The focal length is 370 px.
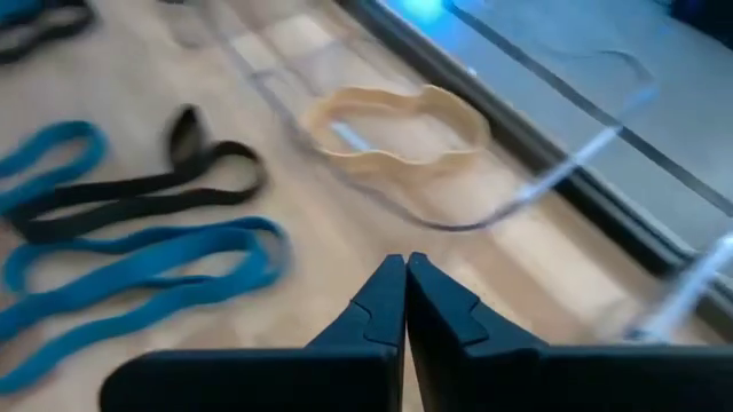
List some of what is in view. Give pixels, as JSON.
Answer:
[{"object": "tan band", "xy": [394, 126]}]

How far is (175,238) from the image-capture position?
8.72 inches

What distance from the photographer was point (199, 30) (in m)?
0.34

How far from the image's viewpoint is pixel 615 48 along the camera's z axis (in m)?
1.86

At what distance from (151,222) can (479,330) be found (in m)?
0.24

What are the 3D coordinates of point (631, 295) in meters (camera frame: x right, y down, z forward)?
(0.168, 0.058, 0.239)

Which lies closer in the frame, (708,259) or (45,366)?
(45,366)

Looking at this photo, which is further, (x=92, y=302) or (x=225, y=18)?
(x=225, y=18)

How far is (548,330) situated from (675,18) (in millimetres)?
2662

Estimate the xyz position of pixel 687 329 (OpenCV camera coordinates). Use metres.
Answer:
(0.195, 0.076, 0.228)

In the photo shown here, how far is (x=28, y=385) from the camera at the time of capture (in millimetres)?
188

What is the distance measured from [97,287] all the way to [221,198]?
84mm

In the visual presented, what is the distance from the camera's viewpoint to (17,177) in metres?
0.25

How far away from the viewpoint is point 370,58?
338mm

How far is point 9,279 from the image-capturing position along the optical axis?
0.21 meters

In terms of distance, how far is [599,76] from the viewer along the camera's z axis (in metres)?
1.74

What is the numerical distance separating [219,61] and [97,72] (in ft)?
0.32

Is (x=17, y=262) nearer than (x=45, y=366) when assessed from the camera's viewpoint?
No
